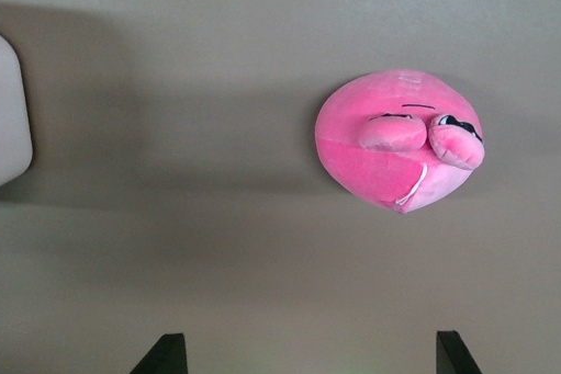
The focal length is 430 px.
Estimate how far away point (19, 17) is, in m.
0.513
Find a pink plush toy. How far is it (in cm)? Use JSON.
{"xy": [399, 137], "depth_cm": 35.8}
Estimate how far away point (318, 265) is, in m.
0.616
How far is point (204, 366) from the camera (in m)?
0.683
